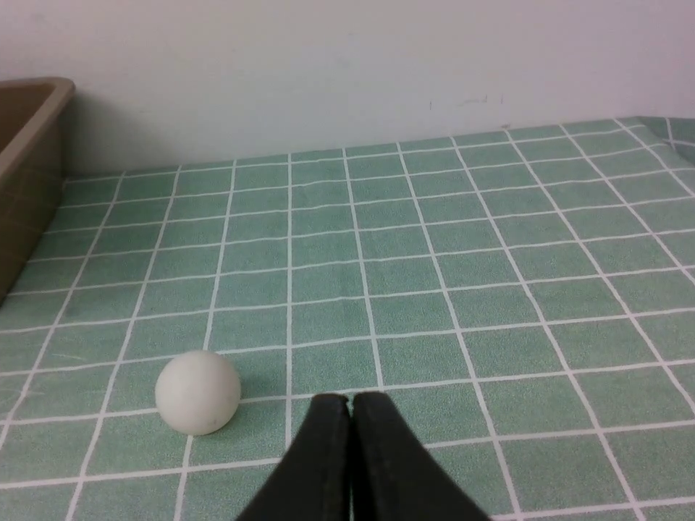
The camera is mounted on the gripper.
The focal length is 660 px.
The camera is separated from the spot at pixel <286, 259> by 44.9 centimeters.
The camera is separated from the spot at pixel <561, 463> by 29.3 centimeters.
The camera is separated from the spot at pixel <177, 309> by 41.0 centimeters.
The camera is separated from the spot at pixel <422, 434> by 31.2 centimeters.
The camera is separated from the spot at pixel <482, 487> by 28.5 centimeters.
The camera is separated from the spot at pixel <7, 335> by 39.8 centimeters.
